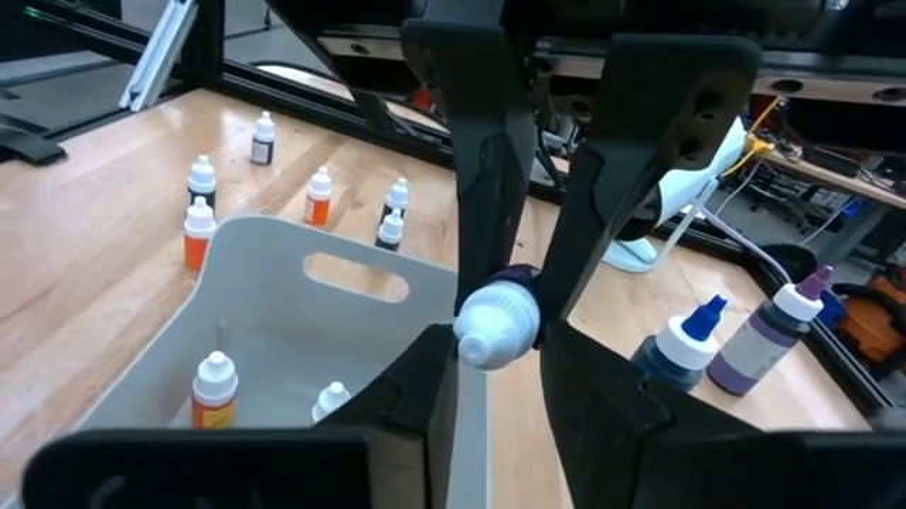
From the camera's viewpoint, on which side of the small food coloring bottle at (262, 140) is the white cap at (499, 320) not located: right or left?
left
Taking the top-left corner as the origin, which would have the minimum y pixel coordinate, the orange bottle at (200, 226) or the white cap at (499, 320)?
the orange bottle
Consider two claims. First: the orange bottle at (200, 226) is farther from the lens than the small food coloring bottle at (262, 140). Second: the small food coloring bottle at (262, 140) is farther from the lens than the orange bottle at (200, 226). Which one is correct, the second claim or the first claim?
the second claim
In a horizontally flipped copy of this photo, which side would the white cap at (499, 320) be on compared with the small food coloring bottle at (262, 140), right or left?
left
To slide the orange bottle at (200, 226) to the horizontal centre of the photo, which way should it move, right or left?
right
